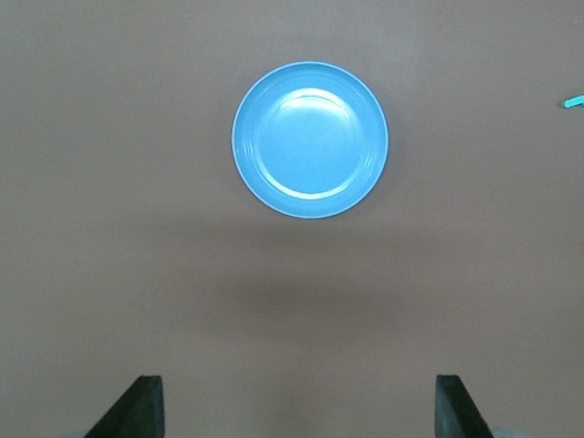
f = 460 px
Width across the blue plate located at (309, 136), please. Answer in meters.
0.197m.
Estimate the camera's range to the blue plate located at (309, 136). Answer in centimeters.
60.0cm.
